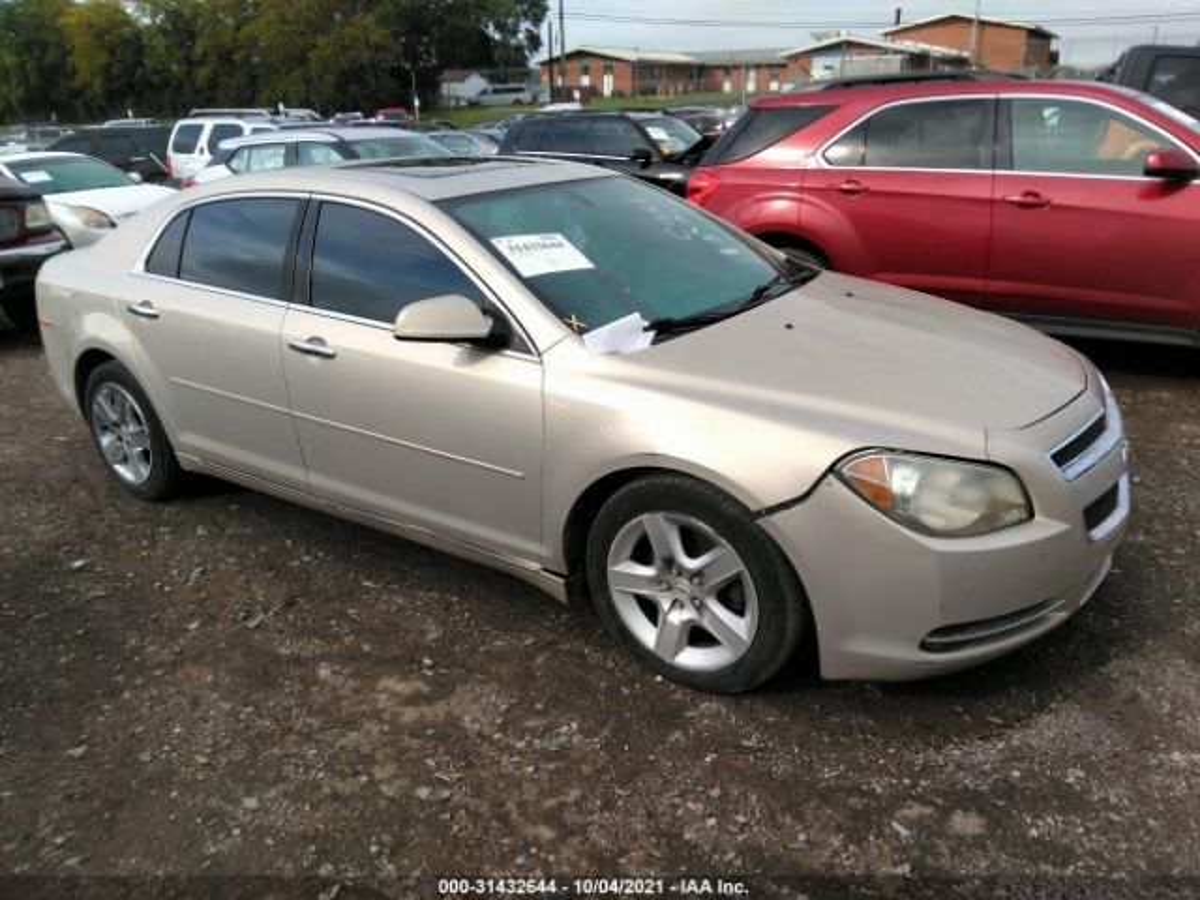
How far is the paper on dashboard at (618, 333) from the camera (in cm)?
299.6
